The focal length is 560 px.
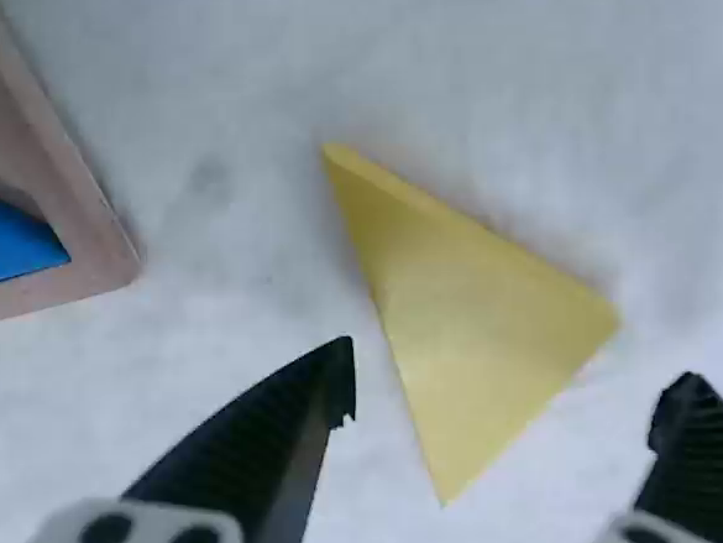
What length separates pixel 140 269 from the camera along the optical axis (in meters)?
0.139

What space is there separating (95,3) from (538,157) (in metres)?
0.092

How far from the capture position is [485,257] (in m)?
0.120

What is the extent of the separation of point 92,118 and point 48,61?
13 mm

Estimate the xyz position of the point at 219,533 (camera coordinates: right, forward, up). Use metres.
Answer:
(-0.018, 0.073, -0.034)

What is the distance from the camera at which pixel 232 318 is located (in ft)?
0.464

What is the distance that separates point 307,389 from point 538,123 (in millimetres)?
68

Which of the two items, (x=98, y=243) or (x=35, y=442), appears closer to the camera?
(x=98, y=243)

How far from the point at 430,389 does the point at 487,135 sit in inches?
2.57

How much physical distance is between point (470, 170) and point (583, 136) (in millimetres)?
22

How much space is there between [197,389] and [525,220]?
0.098 m

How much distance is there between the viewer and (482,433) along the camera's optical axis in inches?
5.73

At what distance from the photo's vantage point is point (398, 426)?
150 mm

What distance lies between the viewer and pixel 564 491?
151mm

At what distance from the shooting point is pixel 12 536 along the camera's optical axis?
0.207 metres

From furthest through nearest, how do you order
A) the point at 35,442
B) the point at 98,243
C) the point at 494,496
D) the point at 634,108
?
the point at 35,442, the point at 494,496, the point at 98,243, the point at 634,108

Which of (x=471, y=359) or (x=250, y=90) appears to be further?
(x=471, y=359)

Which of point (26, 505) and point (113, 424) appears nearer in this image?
point (113, 424)

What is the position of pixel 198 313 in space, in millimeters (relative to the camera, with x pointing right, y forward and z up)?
(-41, 142, -11)

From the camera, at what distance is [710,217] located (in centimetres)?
10.9

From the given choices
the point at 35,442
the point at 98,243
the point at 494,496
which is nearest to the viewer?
the point at 98,243

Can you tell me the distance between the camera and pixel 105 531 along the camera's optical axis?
0.243 feet

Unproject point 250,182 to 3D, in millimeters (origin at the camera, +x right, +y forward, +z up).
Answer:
(-24, 123, 19)
